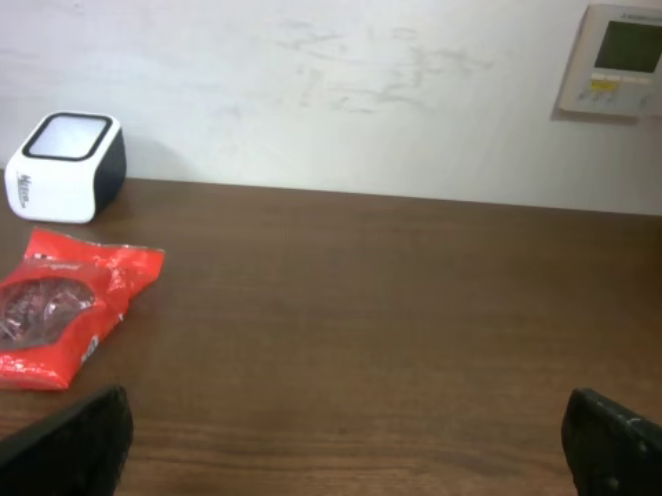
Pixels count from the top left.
What's the distance to the point at (528,449) from the camera position?
A) 41.5 centimetres
B) 28.5 centimetres
B
Is the point at (524,408) out past 69 centimetres from the camera?
A) Yes
B) No
B
Camera distance of the point at (204,420)?
A) 13.8 centimetres
B) 28.7 centimetres
B
which of the point at (58,329) and the point at (506,123) does the camera see from farther away
A) the point at (506,123)
B) the point at (58,329)
A
Depth estimate for the point at (21,106), please.
A) 27.1 centimetres
B) 57.5 centimetres
C) 12.7 centimetres
D) 122.2 centimetres
B
What's the camera's distance to the point at (362,459)?
A) 39.4 centimetres
B) 27.1 centimetres
C) 57.1 centimetres
B
Calculate the distance from the point at (528,449) to the point at (362,459).
A) 11.0 centimetres
B) 5.7 centimetres
A
